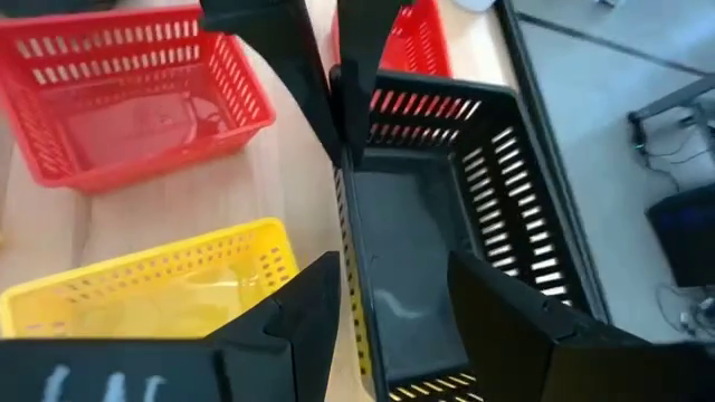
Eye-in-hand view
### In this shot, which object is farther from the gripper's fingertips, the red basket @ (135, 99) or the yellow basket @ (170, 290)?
red basket

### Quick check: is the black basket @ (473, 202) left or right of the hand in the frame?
right

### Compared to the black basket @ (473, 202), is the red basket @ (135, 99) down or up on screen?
up

